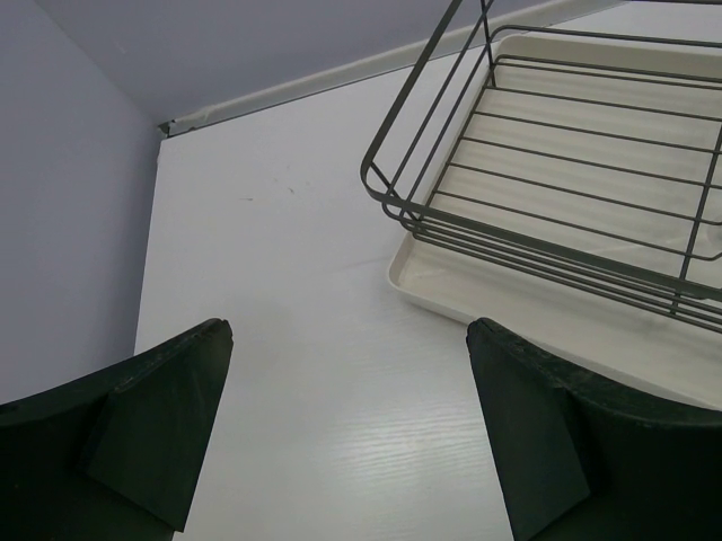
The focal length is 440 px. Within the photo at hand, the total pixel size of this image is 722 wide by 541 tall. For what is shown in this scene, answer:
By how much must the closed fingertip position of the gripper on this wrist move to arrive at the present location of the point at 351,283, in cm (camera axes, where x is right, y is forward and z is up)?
(-0.6, 26.4, 1.0)

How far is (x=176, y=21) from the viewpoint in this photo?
0.486 m

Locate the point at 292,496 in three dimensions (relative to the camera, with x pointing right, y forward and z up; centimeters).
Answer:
(-5.7, 34.9, -17.5)

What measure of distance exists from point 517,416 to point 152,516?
8.5 cm

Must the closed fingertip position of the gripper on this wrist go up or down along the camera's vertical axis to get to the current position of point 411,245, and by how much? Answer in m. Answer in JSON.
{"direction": "up", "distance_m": 0.043}

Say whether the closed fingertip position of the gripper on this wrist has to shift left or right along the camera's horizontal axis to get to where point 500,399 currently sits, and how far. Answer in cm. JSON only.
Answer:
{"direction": "right", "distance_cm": 4.2}

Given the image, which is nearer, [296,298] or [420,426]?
[420,426]

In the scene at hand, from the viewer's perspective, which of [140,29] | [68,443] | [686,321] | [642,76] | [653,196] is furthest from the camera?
[140,29]

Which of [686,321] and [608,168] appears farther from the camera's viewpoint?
[608,168]

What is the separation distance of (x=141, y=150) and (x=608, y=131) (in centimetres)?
53.7

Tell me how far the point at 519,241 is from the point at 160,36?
47.9cm

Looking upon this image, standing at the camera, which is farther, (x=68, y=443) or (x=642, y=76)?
(x=642, y=76)

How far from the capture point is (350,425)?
1.182 ft

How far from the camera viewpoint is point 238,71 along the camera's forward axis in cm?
55.0

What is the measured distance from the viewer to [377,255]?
41.9 cm

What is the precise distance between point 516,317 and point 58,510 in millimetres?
317

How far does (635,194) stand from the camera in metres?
0.341

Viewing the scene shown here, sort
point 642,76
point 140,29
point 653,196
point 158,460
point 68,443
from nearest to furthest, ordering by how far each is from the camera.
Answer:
point 68,443 < point 158,460 < point 653,196 < point 642,76 < point 140,29

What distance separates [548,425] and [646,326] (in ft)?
0.921

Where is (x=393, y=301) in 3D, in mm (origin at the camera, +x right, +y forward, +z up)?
(26, 396, -22)

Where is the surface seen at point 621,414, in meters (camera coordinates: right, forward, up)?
(0.039, 0.066, -0.021)

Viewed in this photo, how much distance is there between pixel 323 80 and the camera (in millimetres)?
551

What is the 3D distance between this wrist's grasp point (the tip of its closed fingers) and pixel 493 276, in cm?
23.5

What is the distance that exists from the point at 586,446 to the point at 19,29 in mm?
579

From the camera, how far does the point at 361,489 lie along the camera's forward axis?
338 mm

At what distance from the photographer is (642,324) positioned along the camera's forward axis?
313 millimetres

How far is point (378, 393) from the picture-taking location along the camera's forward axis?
1.197ft
